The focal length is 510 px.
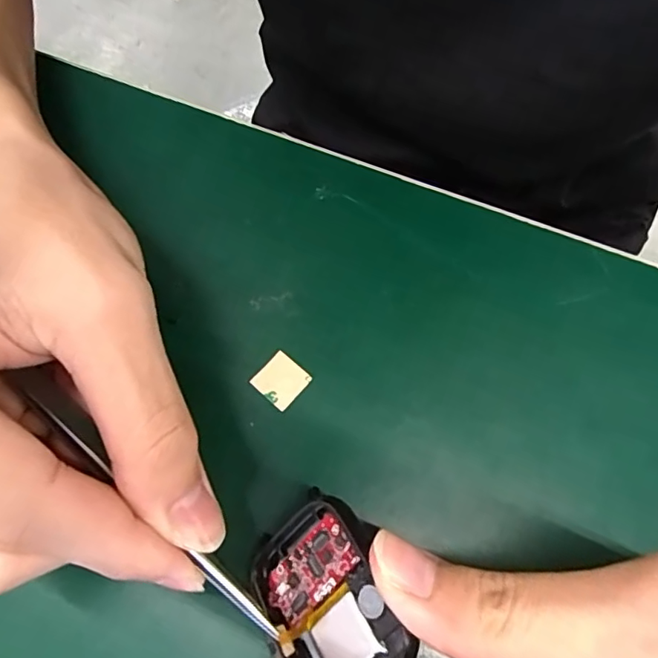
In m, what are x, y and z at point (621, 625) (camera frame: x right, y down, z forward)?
(0.058, 0.058, 0.107)

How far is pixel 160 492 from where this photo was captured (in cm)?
12.8

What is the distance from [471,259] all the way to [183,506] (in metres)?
0.131

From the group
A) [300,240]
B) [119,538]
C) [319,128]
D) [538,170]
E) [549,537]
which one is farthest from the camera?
[319,128]

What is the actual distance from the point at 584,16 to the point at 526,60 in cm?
3.4

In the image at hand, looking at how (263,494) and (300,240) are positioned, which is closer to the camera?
(263,494)

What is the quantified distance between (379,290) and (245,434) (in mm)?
70

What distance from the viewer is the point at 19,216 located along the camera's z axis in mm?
124

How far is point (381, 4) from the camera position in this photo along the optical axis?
29.4cm

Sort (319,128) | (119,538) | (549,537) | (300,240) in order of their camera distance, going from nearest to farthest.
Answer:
(119,538)
(549,537)
(300,240)
(319,128)

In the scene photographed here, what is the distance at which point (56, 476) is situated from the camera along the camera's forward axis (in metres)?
0.113

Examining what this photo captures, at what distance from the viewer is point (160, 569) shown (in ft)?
0.417

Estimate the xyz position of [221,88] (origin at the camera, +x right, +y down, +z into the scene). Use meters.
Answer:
(-0.253, -0.570, 1.157)

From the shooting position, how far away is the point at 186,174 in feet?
0.689

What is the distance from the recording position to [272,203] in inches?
7.99

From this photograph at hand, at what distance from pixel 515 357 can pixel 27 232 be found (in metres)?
0.152

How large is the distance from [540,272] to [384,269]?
0.194ft

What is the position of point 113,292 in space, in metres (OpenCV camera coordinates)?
(-0.053, -0.009, 0.125)

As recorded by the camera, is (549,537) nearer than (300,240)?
Yes

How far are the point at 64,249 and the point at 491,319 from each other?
13.8 centimetres

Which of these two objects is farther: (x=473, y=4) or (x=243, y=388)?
(x=473, y=4)

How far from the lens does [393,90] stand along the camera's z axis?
0.346 metres

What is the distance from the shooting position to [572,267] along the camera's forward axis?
0.630 feet
